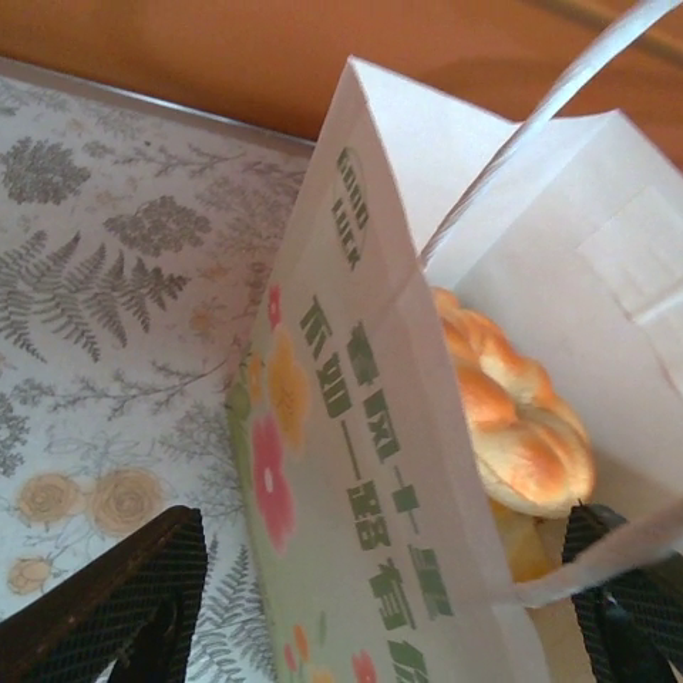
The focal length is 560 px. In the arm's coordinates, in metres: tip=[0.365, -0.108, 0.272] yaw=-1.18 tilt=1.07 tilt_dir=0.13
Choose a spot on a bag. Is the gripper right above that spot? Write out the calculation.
Bag: at (386, 579)
Where the gripper would land: (188, 631)
Error right in the image ~ 0.032 m
Error up in the image ~ 0.003 m
Image right, in the arm's axes = (cos(yaw), sin(yaw)) = (cos(-1.18), sin(-1.18)) = (0.381, -0.925)
Image up, in the arm's axes = (-sin(yaw), cos(yaw)) = (0.925, 0.381)
Move = error right * image right + error up * image up = 0.032 * (0.381, -0.925) + 0.003 * (0.925, 0.381) = (0.015, -0.028) m
Target = tip + move = (0.365, -0.108) + (0.015, -0.028) = (0.380, -0.136) m
Length of the move = sqrt(0.015**2 + (-0.028)**2) = 0.032 m
Lined up (within 0.02 m)? 0.032 >= 0.02, so no
